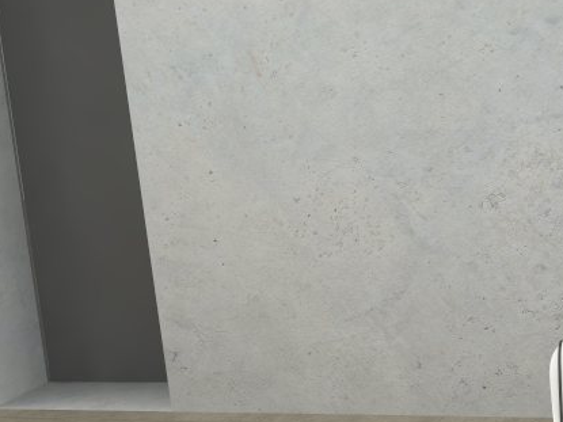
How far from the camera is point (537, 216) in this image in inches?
155

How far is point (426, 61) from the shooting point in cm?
401

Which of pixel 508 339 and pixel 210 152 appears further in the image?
pixel 210 152

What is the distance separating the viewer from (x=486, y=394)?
4141mm

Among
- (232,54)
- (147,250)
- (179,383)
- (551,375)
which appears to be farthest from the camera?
(147,250)

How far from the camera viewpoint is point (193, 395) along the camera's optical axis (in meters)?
4.74

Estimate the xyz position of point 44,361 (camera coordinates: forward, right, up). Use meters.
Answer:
(5.53, -1.04, -0.66)

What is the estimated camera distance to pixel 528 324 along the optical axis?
4.02 m

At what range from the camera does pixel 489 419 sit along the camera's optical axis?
4.12 meters

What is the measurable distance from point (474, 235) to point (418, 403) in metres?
0.65

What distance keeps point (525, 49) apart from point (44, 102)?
2.31m

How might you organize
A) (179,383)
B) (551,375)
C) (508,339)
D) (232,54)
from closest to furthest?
(551,375)
(508,339)
(232,54)
(179,383)

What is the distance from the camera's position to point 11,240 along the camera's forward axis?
5.37 m

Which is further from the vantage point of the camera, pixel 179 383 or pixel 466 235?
pixel 179 383

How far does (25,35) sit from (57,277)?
1.06m

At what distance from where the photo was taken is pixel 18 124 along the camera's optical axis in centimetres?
537

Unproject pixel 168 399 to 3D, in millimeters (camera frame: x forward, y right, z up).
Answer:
(4968, -443, -747)

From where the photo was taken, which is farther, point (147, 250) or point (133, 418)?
point (147, 250)

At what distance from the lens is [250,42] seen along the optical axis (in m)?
4.33

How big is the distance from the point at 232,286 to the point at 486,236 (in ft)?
3.38

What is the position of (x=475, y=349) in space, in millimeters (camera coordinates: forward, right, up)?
(4132, 664, -471)

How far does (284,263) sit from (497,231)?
0.84m

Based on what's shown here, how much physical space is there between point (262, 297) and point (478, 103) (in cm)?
113
